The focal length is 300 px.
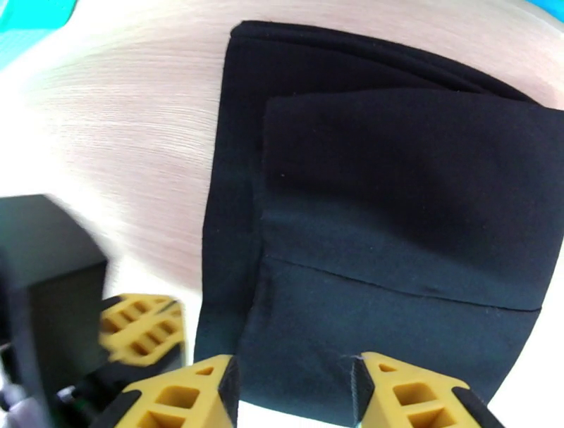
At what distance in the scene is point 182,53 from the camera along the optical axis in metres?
0.156

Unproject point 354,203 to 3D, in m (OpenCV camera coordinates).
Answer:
(0.031, -0.009, 0.144)

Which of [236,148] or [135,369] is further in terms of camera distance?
[236,148]

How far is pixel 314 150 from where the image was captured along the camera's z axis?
14.4 cm

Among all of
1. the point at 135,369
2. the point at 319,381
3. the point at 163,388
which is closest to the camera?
the point at 163,388

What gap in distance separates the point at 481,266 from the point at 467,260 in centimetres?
1.1

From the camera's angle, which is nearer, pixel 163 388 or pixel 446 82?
pixel 163 388

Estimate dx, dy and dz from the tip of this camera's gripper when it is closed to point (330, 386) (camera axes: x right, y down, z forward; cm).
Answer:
(2.2, 5.5, 7.4)

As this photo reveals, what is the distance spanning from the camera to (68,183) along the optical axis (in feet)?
0.657

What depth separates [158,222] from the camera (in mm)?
184

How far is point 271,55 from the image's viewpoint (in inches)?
5.63

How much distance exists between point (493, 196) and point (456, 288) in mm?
55

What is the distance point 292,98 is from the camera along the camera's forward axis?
0.146 m

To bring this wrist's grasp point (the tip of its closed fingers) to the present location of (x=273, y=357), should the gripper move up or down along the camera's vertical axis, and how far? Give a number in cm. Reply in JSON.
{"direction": "down", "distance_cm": 3.5}

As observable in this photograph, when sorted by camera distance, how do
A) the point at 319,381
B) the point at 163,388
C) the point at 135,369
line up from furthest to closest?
the point at 319,381, the point at 135,369, the point at 163,388

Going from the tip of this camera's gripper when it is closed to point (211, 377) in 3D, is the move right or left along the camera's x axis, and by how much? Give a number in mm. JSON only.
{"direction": "left", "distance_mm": 25}

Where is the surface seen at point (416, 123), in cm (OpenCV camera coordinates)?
(6.2, -4.9, 13.2)

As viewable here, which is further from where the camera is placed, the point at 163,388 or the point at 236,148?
the point at 236,148

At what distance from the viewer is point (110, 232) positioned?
7.77 inches

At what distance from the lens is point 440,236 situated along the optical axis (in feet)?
0.453

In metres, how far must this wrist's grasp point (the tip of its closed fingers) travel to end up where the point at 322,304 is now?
0.072

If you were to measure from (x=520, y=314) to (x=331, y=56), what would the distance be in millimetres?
196

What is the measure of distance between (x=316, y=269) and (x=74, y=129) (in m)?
0.225

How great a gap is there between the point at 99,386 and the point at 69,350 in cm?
5.2

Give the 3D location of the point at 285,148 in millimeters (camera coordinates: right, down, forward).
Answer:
(-3, -37, 148)

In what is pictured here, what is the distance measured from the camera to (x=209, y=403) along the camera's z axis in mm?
61

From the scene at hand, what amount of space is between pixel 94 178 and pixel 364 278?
0.208 metres
